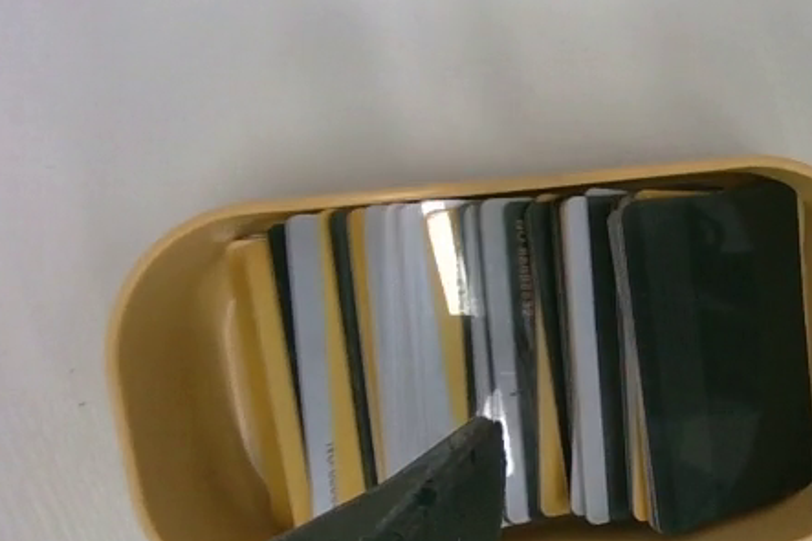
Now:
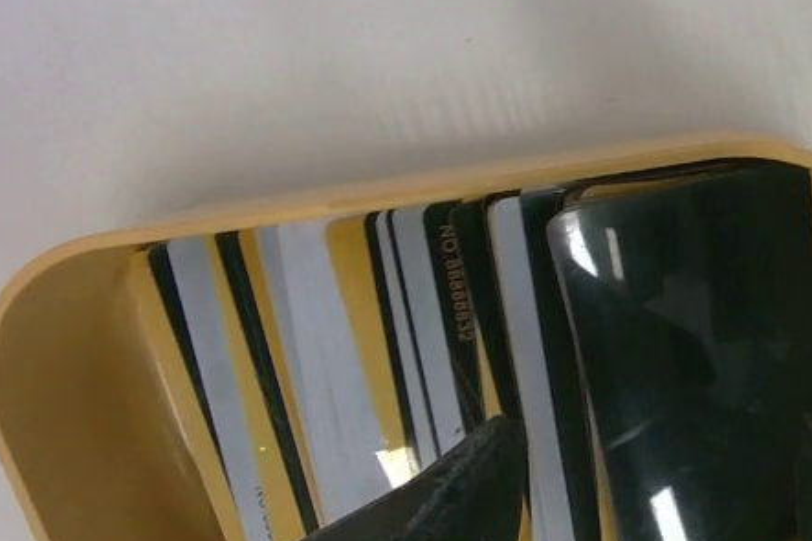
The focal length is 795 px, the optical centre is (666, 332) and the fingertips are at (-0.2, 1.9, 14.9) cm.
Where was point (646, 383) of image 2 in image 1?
[679, 362]
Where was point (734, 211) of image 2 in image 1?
[746, 220]
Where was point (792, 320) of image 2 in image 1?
[784, 313]
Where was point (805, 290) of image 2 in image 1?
[792, 289]
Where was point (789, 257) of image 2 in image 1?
[784, 260]
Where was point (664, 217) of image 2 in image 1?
[697, 222]
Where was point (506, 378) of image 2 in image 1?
[559, 352]
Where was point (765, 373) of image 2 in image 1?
[766, 356]
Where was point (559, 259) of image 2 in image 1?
[616, 249]
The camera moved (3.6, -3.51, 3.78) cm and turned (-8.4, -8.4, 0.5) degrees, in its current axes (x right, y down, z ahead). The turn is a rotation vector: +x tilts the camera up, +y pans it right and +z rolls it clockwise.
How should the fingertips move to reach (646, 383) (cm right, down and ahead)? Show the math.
Same point in image 1: (679, 362)
Lens distortion: small
Without the rotation = (679, 362) rotated by (8.4, 8.4, -0.5) degrees = (797, 244)
Shift in x = 797 - 646 = 151 px
Pixels from centre = 797 - 666 = 131 px
Depth = (focal length * move right - pixels from centre * move ahead) / shift = (795 * 3.6 - 131 * 3.78) / 151 = (2862 - 495.18) / 151 = 2366.82 / 151 = 15.7 cm
Right of the camera = (x - centre x) * depth / focal length = (646 - 666) * 15.7 / 795 = -0.4 cm
Down from the camera = (y - centre y) * depth / focal length = (383 - 332) * 15.7 / 795 = 1.0 cm
From the fingertips = (right, down, depth) - fingertips = (-0.4, 1.0, 15.7) - (-0.2, 1.9, 14.9) = (-0.2, -0.9, 0.8) cm
Between the fingers? maybe
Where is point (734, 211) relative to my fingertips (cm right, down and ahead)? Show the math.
Same point in image 1: (746, 220)
Lens distortion: small
Without the rotation = (746, 220) rotated by (8.4, 8.4, -0.5) degrees = (870, 92)
Shift in x = 870 - 734 = 136 px
Pixels from centre = 870 - 666 = 204 px
Depth = (focal length * move right - pixels from centre * move ahead) / shift = (795 * 3.6 - 204 * 3.78) / 136 = (2862 - 771.12) / 136 = 2090.88 / 136 = 15.4 cm
Right of the camera = (x - centre x) * depth / focal length = (734 - 666) * 15.4 / 795 = 1.3 cm
Down from the camera = (y - centre y) * depth / focal length = (211 - 332) * 15.4 / 795 = -2.3 cm
From the fingertips = (right, down, depth) - fingertips = (1.3, -2.3, 15.4) - (-0.2, 1.9, 14.9) = (1.5, -4.2, 0.5) cm
Between the fingers? no
